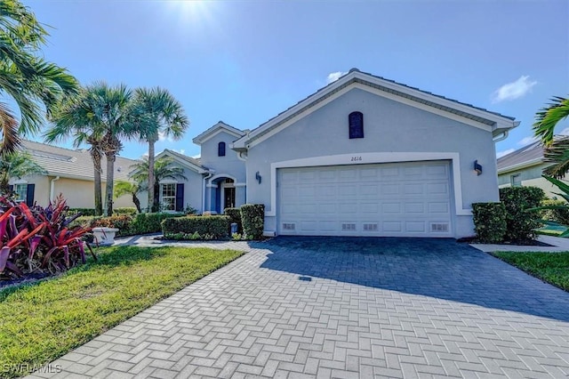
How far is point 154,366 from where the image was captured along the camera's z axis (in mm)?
2539

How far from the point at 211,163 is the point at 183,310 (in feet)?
51.7

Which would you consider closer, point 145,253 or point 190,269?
point 190,269

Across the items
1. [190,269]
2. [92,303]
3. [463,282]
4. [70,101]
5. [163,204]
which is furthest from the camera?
[163,204]

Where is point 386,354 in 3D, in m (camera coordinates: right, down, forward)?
(1.08, 1.74, 2.69)

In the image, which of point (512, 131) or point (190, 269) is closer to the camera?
point (190, 269)

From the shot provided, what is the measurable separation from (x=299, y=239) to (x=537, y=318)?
7.02m

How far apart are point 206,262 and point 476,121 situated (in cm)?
994

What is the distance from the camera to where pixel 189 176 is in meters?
17.9

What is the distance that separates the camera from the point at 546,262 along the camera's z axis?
591cm

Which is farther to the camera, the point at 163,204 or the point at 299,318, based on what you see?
the point at 163,204

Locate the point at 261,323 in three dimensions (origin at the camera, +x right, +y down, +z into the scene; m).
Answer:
(-0.30, 1.80, 3.42)

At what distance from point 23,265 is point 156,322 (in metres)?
4.66

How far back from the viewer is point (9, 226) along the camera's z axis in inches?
224

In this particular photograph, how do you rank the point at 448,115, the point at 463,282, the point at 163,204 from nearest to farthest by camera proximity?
the point at 463,282 → the point at 448,115 → the point at 163,204

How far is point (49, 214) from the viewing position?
686 cm

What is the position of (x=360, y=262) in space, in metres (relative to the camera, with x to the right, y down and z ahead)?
(1.94, 1.85, 6.52)

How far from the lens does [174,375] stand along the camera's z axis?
2396 millimetres

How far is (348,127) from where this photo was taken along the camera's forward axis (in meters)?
10.1

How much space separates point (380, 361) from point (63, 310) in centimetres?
443

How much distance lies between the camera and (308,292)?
180 inches

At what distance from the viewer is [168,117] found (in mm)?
15539

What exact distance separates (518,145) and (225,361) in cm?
3040
